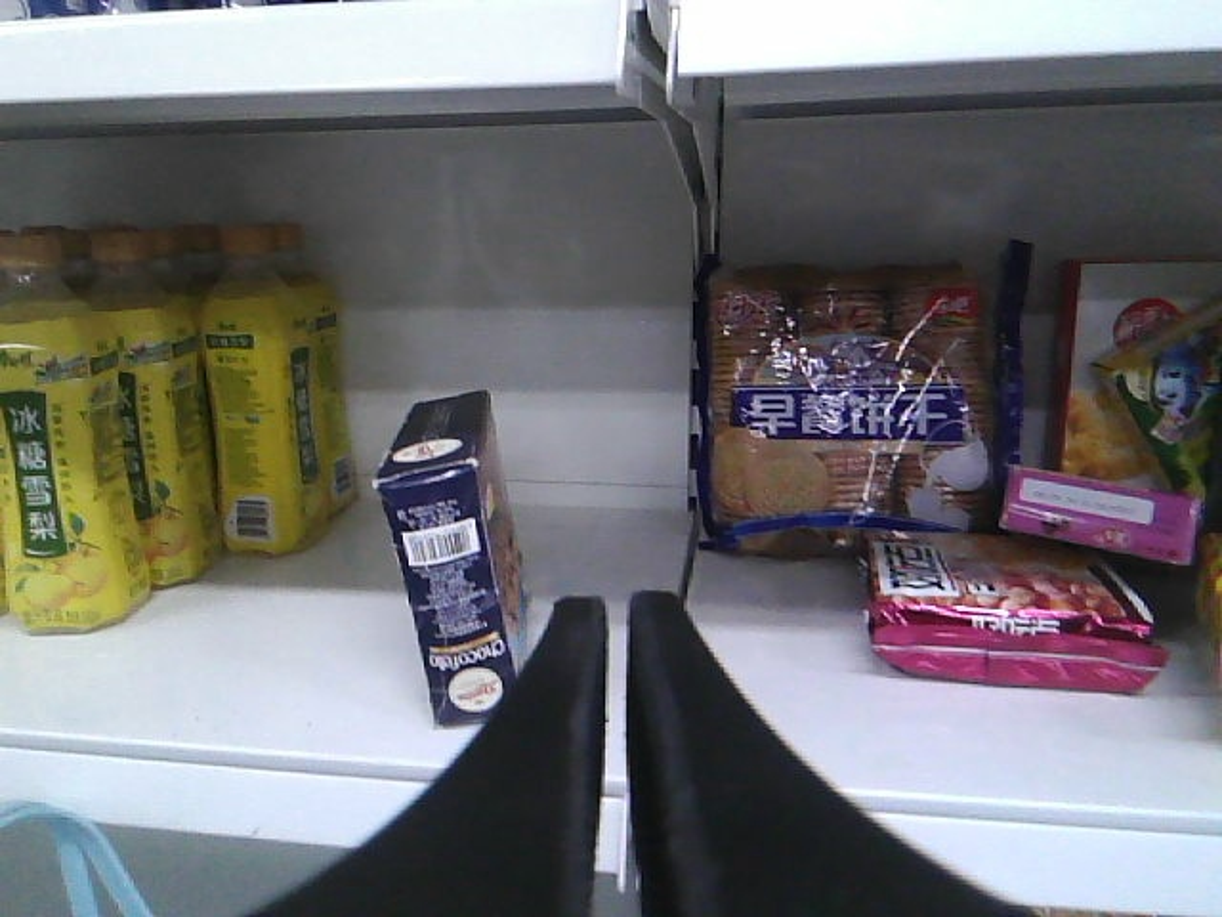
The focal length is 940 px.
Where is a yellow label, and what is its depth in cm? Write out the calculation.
Position in the image: (79, 572)
Endpoints: (63, 317), (79, 630)
Size in pixels = √((79 − 63)² + (630 − 317)²) = 313 px
Actual size ≈ 16.8 cm
Distance from the camera = focal length × actual size ÷ size in pixels = 940 × 16.8 ÷ 313 = 50.5 cm
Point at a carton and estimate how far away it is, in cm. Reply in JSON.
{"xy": [440, 482], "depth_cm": 39.1}
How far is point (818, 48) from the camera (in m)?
0.271
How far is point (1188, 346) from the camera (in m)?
0.536
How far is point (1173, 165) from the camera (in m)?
0.585
